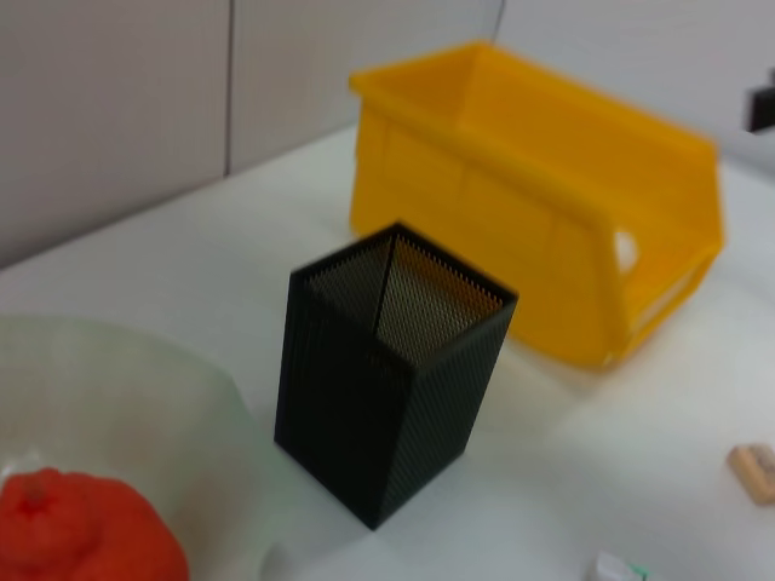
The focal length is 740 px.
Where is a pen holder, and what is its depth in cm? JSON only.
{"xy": [388, 369], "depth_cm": 28.6}
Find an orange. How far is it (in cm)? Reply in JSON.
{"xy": [84, 534], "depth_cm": 24.5}
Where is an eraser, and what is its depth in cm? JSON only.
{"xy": [758, 471], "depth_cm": 39.1}
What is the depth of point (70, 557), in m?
0.241
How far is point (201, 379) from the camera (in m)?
0.331
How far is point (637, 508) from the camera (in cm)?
37.5
